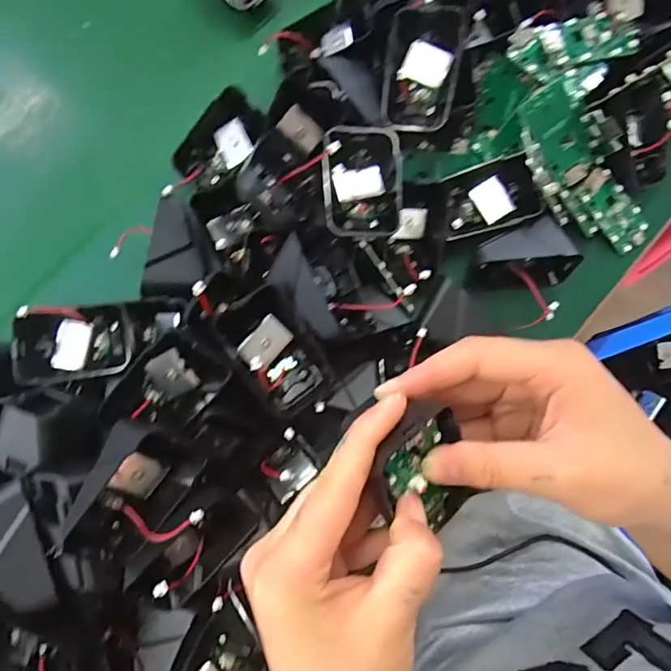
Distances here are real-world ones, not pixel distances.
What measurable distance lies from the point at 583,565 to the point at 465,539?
0.312 feet

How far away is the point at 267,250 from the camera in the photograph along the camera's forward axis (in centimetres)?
30.0

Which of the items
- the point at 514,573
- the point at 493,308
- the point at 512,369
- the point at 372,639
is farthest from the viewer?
the point at 514,573

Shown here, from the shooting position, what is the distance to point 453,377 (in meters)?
0.210

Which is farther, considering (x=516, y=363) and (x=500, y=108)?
(x=500, y=108)

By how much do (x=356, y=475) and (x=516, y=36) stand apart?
31.3 cm

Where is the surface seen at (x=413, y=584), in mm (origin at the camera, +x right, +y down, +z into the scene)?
(30, 94, 185)

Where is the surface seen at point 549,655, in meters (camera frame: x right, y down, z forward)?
(0.116, 0.173, 0.264)

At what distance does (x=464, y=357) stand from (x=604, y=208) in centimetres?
21.2

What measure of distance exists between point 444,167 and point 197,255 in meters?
0.184

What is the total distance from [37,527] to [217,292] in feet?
0.513

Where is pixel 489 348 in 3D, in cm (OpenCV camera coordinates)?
(6.7, 0.5, 21.1)

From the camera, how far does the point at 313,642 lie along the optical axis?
0.586 feet

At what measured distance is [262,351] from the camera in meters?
0.284

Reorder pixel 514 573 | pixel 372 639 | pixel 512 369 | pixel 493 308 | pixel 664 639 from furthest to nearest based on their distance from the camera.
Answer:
pixel 514 573
pixel 493 308
pixel 664 639
pixel 512 369
pixel 372 639

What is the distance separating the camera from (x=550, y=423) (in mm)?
210

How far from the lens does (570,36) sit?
317 mm

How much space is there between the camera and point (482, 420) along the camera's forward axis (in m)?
0.250

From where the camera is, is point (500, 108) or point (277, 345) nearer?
point (277, 345)

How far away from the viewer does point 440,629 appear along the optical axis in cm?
32.4

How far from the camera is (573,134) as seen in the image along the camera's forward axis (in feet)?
1.042

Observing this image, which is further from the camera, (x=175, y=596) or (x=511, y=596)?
(x=511, y=596)

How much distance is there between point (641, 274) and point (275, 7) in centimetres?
100.0
